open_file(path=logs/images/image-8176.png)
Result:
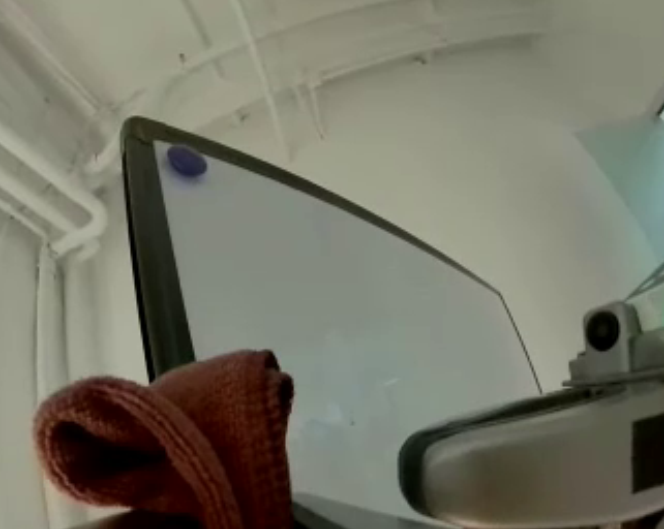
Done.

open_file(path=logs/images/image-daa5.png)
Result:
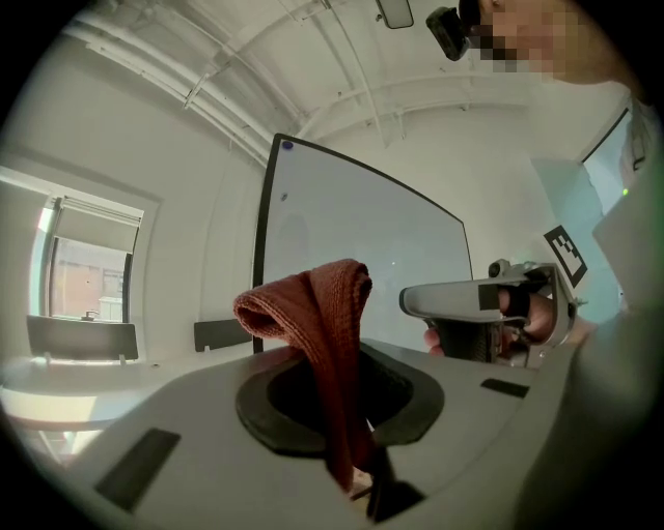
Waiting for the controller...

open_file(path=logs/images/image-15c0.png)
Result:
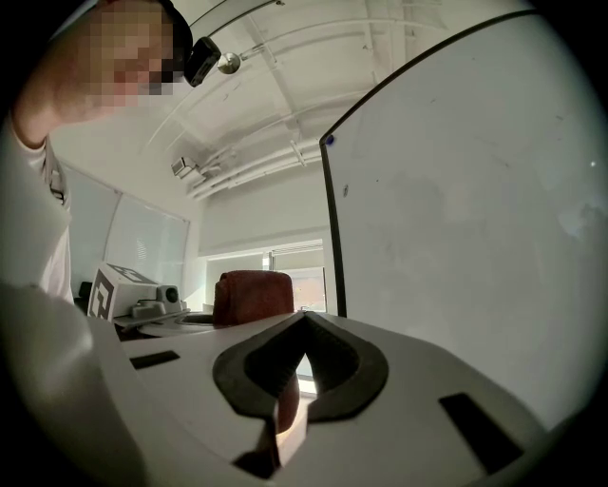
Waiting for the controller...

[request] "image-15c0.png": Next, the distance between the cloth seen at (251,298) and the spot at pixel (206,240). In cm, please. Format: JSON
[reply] {"answer_cm": 272.6}
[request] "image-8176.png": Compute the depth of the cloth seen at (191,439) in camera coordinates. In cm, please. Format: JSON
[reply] {"answer_cm": 6.6}
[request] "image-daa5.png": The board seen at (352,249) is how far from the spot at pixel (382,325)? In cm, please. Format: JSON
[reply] {"answer_cm": 23.4}
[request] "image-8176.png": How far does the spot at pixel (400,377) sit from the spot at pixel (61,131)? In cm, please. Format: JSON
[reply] {"answer_cm": 248.1}
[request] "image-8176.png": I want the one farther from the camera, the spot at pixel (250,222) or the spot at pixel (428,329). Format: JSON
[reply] {"answer": "spot at pixel (428,329)"}
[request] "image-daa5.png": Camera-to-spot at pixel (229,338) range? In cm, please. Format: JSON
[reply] {"answer_cm": 114.5}
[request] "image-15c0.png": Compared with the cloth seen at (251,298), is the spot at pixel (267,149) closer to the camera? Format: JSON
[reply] {"answer": false}
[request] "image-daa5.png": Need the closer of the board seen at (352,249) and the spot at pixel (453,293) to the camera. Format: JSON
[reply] {"answer": "spot at pixel (453,293)"}
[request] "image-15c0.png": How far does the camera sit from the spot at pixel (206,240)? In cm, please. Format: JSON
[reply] {"answer_cm": 225.3}
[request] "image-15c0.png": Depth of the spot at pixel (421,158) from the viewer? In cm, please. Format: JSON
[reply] {"answer_cm": 15.5}
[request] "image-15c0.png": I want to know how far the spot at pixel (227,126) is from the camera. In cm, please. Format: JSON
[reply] {"answer_cm": 186.1}
